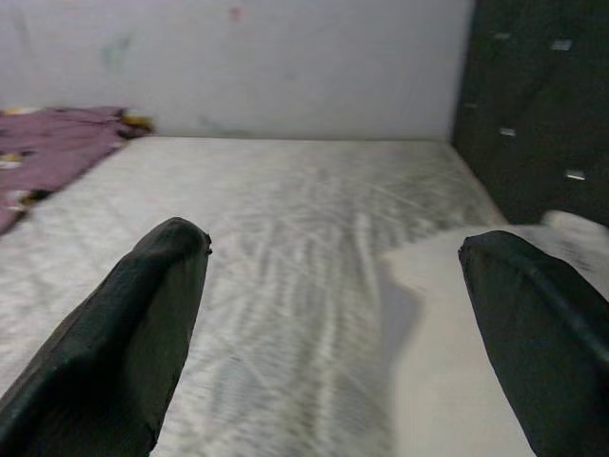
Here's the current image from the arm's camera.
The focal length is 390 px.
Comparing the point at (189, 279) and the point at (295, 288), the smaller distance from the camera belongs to the point at (189, 279).
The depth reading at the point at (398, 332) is 45 cm.
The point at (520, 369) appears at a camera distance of 8 cm.
